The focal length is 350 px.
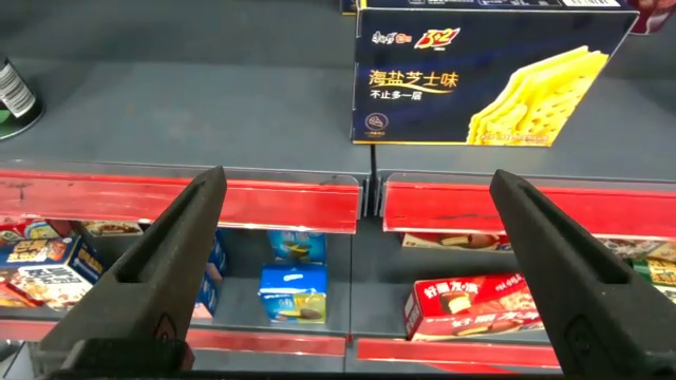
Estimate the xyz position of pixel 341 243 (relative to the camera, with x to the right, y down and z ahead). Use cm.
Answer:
(1.0, 10.5, 66.9)

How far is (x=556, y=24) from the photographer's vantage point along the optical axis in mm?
197

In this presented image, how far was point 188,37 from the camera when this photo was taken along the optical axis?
386 millimetres

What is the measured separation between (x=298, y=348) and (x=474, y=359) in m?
0.295

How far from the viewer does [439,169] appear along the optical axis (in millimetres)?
254

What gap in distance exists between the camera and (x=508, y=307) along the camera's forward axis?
0.489m

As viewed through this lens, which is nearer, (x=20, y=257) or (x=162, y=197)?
(x=162, y=197)

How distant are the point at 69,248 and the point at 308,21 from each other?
0.472m

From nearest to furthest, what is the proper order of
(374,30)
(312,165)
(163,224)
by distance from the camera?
1. (163,224)
2. (374,30)
3. (312,165)

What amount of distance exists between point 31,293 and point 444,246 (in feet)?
2.317

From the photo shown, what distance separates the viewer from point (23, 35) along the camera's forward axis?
0.387 m

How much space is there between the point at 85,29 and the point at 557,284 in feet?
1.682

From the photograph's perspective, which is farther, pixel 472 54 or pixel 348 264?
pixel 348 264

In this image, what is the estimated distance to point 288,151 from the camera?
0.887ft

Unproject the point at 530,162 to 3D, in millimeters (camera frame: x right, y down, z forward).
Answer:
(146, -20, 259)

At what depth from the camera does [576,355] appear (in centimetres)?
8.0

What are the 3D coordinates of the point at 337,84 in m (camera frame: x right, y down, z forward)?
(0.001, -0.098, 0.325)

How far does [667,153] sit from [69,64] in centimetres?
54.6

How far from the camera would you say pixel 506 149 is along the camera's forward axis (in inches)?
10.52

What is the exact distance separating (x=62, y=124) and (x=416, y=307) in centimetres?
47.8

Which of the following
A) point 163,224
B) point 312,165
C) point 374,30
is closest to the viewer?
point 163,224

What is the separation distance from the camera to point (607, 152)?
0.866ft

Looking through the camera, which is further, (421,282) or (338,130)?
(421,282)
